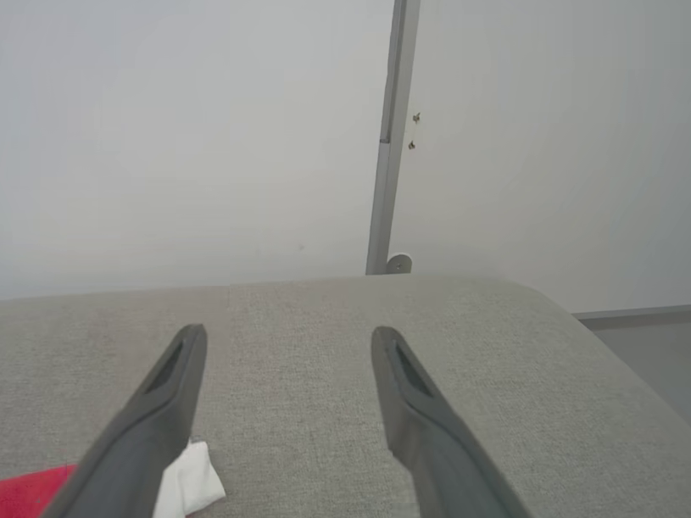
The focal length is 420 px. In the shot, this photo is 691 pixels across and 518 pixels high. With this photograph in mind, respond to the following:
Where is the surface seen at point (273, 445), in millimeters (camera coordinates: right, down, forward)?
(-44, 115, 253)

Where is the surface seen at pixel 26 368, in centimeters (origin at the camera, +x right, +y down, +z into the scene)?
(-24.0, 8.3, 28.2)

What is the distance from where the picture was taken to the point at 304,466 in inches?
9.63

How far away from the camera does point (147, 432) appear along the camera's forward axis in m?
0.069

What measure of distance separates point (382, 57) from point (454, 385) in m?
0.382

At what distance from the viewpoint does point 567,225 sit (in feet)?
2.440

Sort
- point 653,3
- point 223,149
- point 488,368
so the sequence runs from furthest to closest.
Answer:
1. point 653,3
2. point 223,149
3. point 488,368

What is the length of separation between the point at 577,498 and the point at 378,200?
16.85 inches

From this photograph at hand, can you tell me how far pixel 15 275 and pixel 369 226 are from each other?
49.7cm

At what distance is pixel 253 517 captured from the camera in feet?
0.707

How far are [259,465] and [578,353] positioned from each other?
0.285 m

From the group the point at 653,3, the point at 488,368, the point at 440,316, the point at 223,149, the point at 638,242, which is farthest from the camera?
the point at 638,242

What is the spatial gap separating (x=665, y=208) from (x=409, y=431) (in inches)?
34.54

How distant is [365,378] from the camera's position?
12.35 inches

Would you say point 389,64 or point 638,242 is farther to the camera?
point 638,242

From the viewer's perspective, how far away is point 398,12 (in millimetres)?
493

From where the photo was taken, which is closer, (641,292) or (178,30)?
(178,30)

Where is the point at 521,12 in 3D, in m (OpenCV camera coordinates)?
(0.217, -0.307, 0.552)

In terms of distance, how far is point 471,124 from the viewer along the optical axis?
0.612 metres

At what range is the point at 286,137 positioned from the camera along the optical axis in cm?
52.0

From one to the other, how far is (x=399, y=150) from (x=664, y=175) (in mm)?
464

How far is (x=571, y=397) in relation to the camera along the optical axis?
33.0 cm
